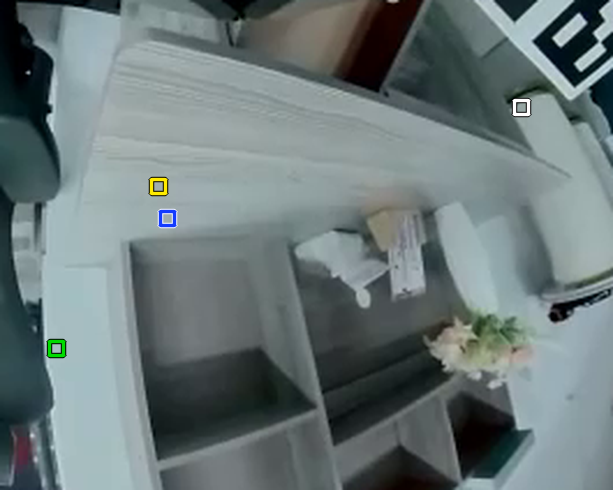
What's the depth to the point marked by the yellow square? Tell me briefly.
It's 11.1 in away.
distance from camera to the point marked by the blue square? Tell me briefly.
Somewhere near 14.2 in.
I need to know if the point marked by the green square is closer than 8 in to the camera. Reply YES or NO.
NO
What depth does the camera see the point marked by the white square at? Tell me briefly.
47.5 in, roughly.
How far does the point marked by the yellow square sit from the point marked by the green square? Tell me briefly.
Approximately 12.9 in.
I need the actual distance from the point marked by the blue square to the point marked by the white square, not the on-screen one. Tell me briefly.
About 54.3 in apart.
